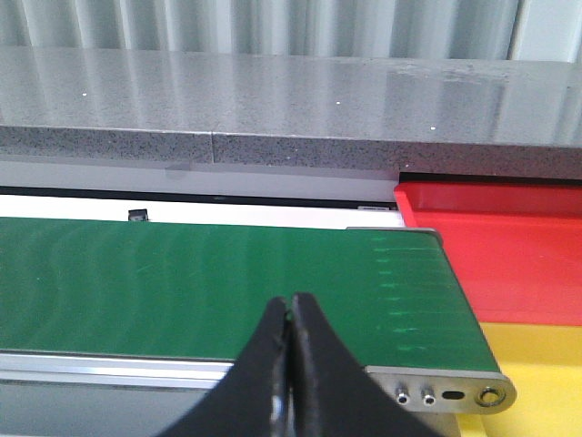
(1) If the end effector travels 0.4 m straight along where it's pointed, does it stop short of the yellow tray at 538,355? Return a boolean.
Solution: False
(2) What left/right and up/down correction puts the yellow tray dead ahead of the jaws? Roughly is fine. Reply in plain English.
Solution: Go 0.18 m to the right and 0.15 m down.
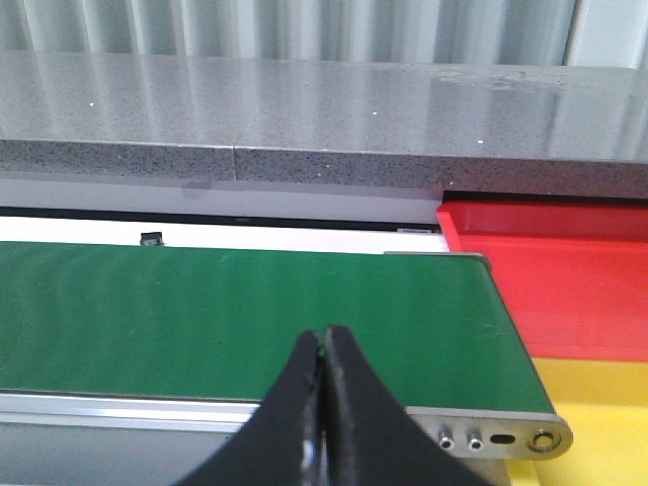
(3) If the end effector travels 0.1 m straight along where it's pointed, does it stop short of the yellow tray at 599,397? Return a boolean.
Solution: True
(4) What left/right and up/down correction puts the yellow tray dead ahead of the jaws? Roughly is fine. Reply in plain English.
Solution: Go 0.18 m to the right and 0.15 m down.
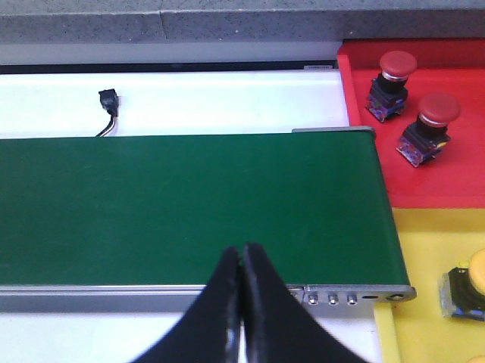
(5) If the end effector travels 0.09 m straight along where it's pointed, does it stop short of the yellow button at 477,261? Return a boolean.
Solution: True
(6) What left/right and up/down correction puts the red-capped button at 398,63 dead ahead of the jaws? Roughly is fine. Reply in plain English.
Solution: Go 0.16 m to the right and 0.04 m up.
